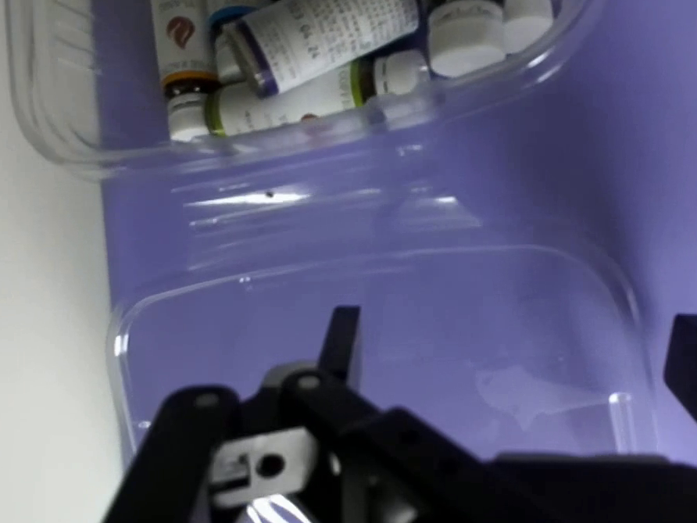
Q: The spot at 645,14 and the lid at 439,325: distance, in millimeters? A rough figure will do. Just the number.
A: 122
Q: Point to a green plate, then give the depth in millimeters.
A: no green plate in this image
